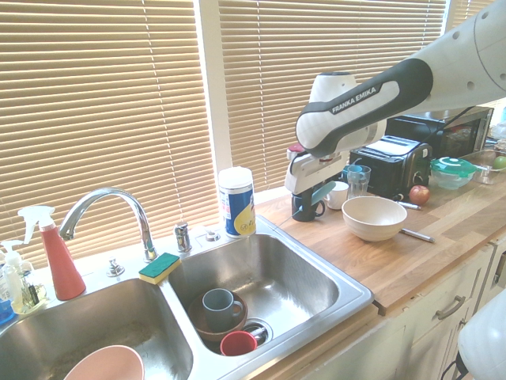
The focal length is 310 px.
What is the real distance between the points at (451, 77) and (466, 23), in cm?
6.5
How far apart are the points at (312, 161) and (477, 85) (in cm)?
35.5
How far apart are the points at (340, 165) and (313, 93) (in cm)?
21.8
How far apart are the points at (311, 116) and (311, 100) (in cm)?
13.0
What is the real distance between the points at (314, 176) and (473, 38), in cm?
41.0
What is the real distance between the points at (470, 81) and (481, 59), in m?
0.025
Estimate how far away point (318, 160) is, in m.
0.713
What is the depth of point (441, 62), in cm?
39.2
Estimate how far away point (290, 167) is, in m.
0.683
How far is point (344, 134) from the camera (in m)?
0.514
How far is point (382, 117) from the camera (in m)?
0.456
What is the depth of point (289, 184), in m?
0.709
